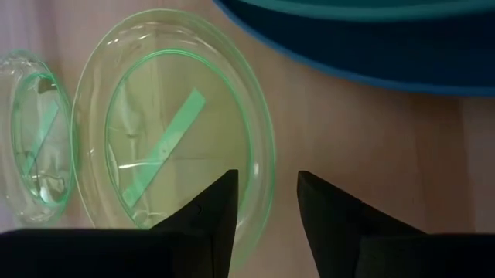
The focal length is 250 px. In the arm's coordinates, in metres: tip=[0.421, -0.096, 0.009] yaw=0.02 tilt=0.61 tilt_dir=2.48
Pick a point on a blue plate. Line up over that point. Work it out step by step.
Blue plate: at (427, 56)
Where the gripper would land: (288, 179)
Gap right in the picture: about 0.057 m
Gap up in the picture: about 0.049 m
Picture right, in the arm's axes = (cos(yaw), sin(yaw)) = (cos(0.02), sin(0.02)) = (1.000, 0.020)
Picture up, in the arm's axes = (-sin(yaw), cos(yaw)) = (-0.020, 1.000)
Move = gap right * picture right + gap up * picture up = 0.057 * (1.000, 0.020) + 0.049 * (-0.020, 1.000) = (0.056, 0.050) m
Target = tip + move = (0.421, -0.096) + (0.056, 0.050) = (0.477, -0.046) m
Distance to move = sqrt(0.056^2 + 0.050^2) = 0.075 m
Lined up to begin with (within 0.02 m)? 0.075 >= 0.02, so no
